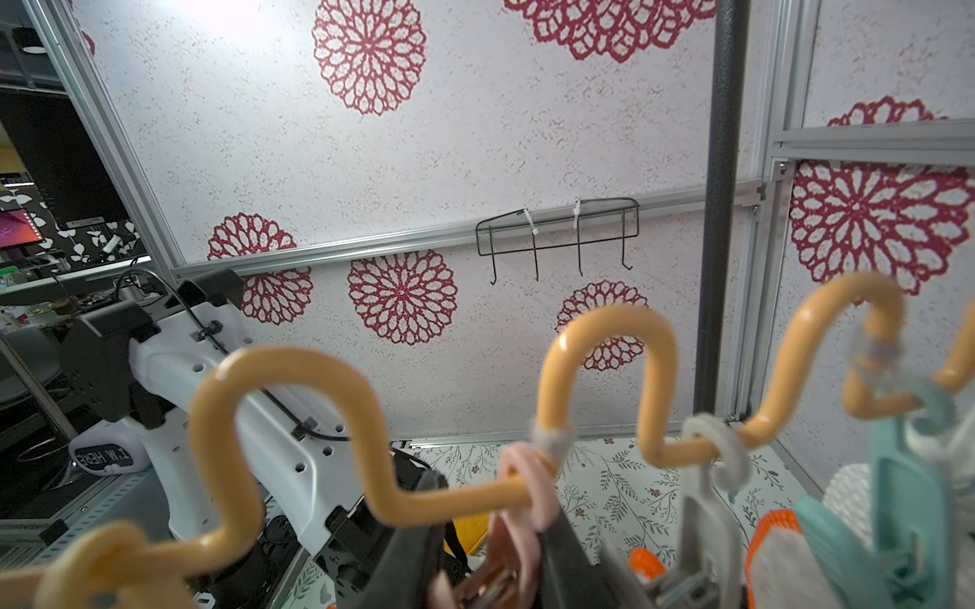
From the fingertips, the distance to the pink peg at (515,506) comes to 2.2 centimetres.
